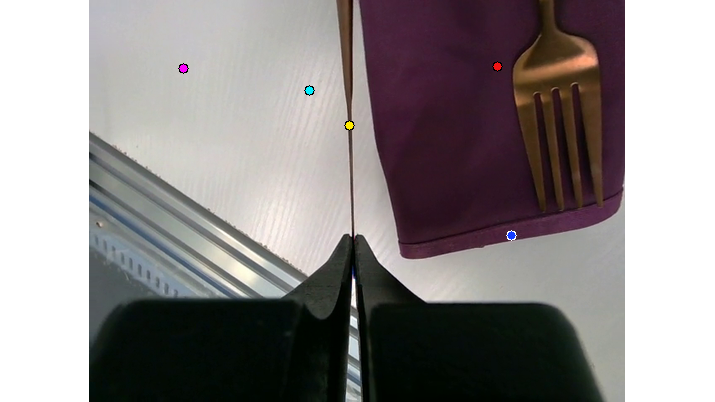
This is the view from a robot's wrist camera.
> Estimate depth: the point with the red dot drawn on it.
Around 12.2cm
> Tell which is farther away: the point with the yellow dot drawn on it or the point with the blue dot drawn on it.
The point with the yellow dot drawn on it
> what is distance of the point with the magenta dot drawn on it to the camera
Around 19.4cm
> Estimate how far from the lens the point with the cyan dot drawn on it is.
Around 17.0cm
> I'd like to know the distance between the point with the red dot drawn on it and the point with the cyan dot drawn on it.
Around 9.1cm
